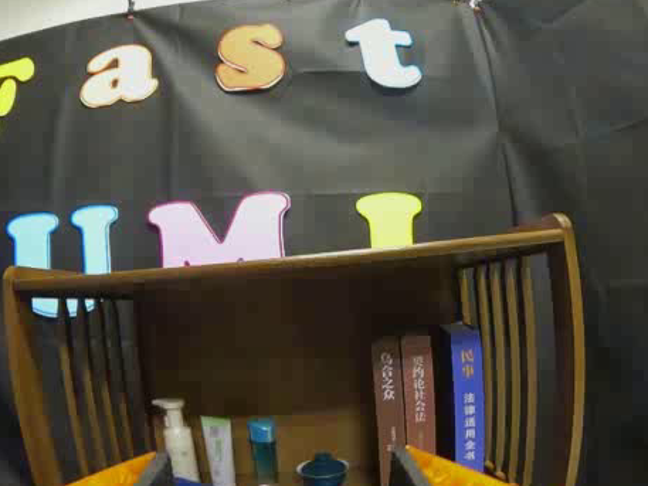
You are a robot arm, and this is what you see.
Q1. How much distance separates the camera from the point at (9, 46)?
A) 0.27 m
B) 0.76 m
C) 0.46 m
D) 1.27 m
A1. D

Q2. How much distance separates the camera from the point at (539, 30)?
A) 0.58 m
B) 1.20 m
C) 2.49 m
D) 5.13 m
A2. B

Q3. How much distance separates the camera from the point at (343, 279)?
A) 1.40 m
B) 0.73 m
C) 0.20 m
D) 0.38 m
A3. B

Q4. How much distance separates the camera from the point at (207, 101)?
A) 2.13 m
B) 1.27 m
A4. B

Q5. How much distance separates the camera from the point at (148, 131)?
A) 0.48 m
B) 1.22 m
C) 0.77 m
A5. B

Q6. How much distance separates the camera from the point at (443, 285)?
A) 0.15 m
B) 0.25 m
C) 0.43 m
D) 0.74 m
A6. D

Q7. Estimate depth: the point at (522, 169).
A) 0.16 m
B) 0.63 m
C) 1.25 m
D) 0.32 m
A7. C

